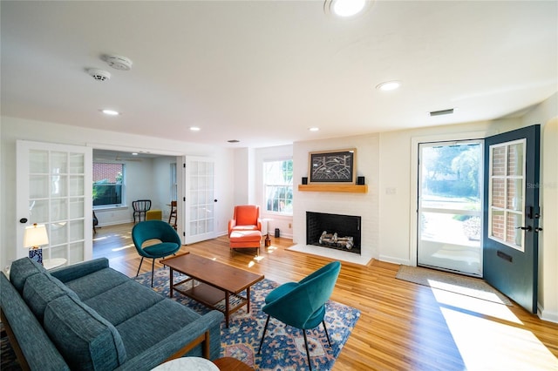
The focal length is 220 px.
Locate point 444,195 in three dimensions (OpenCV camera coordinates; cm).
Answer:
(267, 16, 353)

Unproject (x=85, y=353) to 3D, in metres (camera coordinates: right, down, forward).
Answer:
(-0.89, 0.77, 1.00)

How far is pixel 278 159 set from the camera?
5.61 m

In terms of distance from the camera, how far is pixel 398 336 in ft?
6.72

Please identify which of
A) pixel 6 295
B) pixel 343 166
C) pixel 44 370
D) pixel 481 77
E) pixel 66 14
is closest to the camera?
pixel 44 370

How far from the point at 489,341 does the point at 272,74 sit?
120 inches

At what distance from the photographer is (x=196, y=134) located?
161 inches

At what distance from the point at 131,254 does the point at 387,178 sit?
16.8ft

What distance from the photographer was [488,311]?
244 centimetres

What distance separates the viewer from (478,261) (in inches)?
130

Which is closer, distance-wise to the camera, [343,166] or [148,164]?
[343,166]

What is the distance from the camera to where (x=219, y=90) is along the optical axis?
2.03 m

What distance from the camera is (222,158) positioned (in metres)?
5.81

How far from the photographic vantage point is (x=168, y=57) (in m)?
1.48

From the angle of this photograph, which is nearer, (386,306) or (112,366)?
(112,366)

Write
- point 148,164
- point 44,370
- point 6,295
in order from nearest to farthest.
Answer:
point 44,370 → point 6,295 → point 148,164

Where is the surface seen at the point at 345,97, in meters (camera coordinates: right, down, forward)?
(0.68, -0.90, 2.21)

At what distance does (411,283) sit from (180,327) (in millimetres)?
3010

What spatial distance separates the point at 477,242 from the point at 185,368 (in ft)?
13.6

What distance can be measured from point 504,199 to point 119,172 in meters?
9.66

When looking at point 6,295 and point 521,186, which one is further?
point 521,186

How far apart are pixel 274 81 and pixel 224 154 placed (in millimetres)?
4251

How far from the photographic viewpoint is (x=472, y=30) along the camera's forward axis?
1.22 meters
